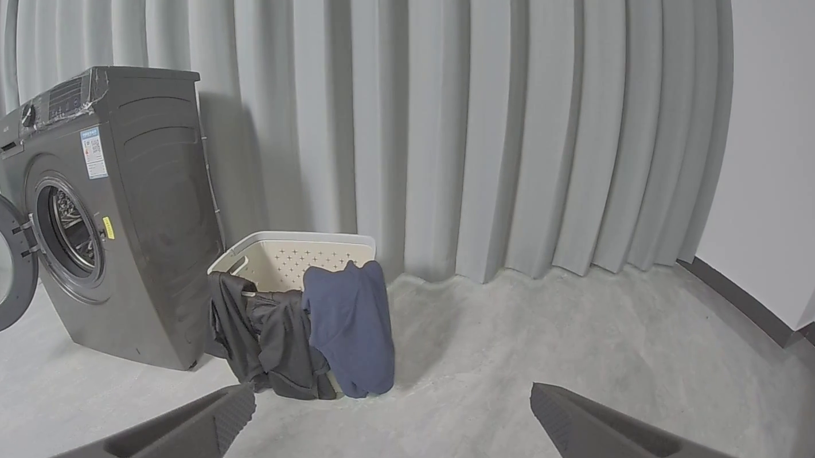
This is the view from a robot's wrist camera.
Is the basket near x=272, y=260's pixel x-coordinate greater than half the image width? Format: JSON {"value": "no"}
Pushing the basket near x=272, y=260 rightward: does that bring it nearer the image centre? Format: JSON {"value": "yes"}
